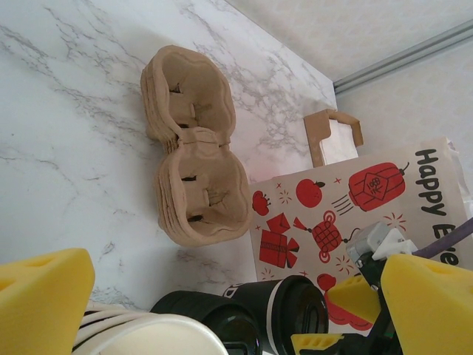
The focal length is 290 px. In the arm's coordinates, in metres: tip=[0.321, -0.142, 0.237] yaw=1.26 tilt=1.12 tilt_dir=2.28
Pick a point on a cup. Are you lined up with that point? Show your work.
Cup: at (288, 306)
Where the gripper would land if lowered vertically: (43, 274)
Error right in the image ≈ 0.192 m
Error up in the image ≈ -0.026 m
Image right, in the arm's axes = (cos(yaw), sin(yaw)) = (cos(1.26), sin(1.26)) = (0.306, 0.952)
Image up, in the arm's axes = (-sin(yaw), cos(yaw)) = (-0.952, 0.306)
Move = error right · image right + error up · image up = 0.192 · (0.306, 0.952) + (-0.026) · (-0.952, 0.306) = (0.084, 0.175) m
New position = tip + move = (0.321, -0.142) + (0.084, 0.175) = (0.405, 0.033) m
Distance to move = √(0.084² + 0.175²) = 0.194 m
Lined up (within 0.02 m)? 0.194 ≥ 0.02, so no
